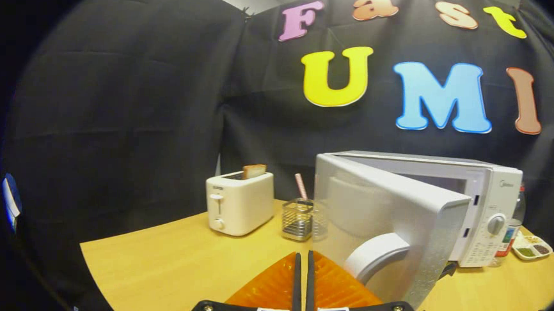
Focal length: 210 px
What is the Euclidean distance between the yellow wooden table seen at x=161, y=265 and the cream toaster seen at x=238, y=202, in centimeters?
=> 25.0
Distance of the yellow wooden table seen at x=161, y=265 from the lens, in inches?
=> 12.2
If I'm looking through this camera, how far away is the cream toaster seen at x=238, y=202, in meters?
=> 0.481
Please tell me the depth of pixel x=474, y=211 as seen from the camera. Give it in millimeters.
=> 231
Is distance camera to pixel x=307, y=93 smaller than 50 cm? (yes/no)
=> no
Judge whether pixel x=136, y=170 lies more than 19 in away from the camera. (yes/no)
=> yes
